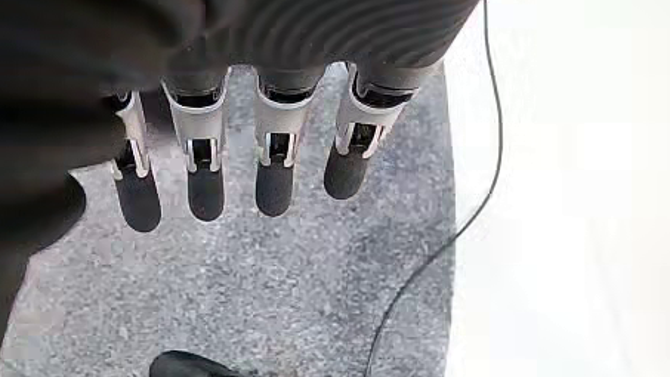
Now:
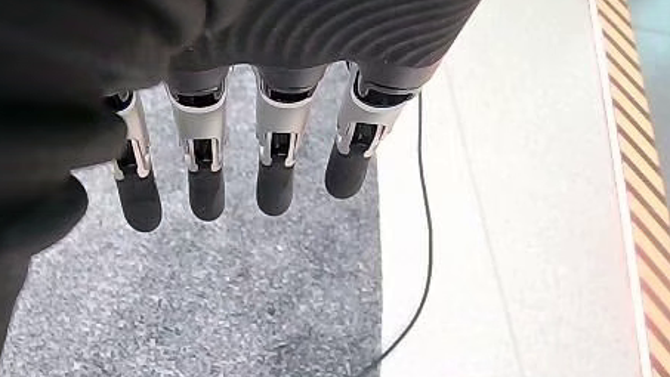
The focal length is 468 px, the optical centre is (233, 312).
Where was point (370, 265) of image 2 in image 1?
[442, 155]
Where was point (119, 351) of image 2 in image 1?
[232, 255]
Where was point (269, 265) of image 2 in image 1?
hidden
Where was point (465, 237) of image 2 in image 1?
[533, 115]
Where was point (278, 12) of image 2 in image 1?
on the gripper
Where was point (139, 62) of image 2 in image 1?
on the gripper
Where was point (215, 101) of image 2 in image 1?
on the gripper
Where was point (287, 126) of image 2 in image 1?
on the gripper
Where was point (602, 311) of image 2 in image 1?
out of view
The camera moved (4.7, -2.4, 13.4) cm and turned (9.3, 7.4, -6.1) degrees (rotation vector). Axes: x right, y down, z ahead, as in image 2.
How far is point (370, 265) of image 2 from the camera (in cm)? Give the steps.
Same point in image 1: (442, 155)
Lens distortion: small
With the camera's turn undone = (442, 155) rotated by (-9.3, -7.4, 6.1) degrees = (377, 259)
Parallax in x = 377 − 370 = 7 px, too small to triangulate
Estimated depth ≈ 65.7 cm
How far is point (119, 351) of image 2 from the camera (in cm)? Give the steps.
Same point in image 1: (232, 255)
Lens distortion: small
With the camera's turn undone = (232, 255) rotated by (-9.3, -7.4, 6.1) degrees = (173, 328)
Parallax in x = 173 − 119 = 54 px
Pixels from centre = 173 − 233 = -60 px
Depth = (focal length × move right − pixels from centre × move ahead) ÷ parallax = (468 × 4.7 − (-60) × 13.4) ÷ 54 = (2199.6 − (-804)) ÷ 54 = 3003.6 ÷ 54 = 55.6 cm
